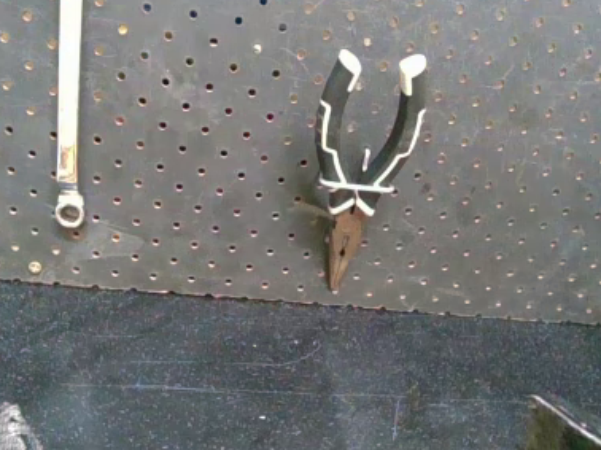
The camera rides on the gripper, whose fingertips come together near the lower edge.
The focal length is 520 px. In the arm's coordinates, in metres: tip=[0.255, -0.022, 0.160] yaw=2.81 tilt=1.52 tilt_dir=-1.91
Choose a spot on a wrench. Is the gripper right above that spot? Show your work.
Wrench: pixel (69, 83)
Spot straight below the gripper: below the picture
Error right in the picture ≈ -0.122 m
Error up in the picture ≈ 0.243 m
Picture right, in the arm's axes = (cos(yaw), sin(yaw)) = (cos(2.81), sin(2.81)) = (-0.946, 0.326)
Picture up, in the arm's axes = (-sin(yaw), cos(yaw)) = (-0.326, -0.946)
Move = error right * picture right + error up * picture up = -0.122 * (-0.946, 0.326) + 0.243 * (-0.326, -0.946) = (0.036, -0.270) m
Goal = tip + move = (0.255, -0.022) + (0.036, -0.270) = (0.291, -0.292) m
Length of the move = sqrt(0.036^2 + (-0.270)^2) = 0.272 m
Lined up (within 0.02 m)? 0.272 >= 0.02, so no
